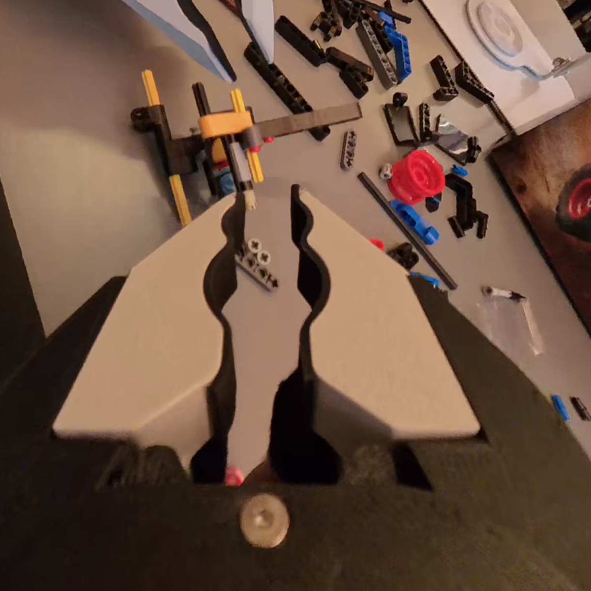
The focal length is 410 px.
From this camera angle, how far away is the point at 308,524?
54 mm

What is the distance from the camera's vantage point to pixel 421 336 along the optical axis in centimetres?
8.3

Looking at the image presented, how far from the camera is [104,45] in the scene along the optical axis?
0.181 m

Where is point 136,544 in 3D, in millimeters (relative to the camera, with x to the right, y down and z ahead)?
(-19, 27, 51)

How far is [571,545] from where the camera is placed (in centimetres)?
5.9

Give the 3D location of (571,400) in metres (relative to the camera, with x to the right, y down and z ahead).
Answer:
(0.185, 0.065, 0.309)

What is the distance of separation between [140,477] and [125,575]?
0.015 m

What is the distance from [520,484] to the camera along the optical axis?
0.210 ft

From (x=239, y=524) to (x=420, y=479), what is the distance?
2.7cm

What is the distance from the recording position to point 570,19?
1609 millimetres

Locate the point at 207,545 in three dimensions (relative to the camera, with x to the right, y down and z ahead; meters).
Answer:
(-0.011, 0.027, 0.052)

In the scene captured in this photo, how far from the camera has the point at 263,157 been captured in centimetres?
21.8

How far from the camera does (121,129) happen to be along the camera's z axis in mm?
179

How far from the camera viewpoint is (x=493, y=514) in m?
0.061
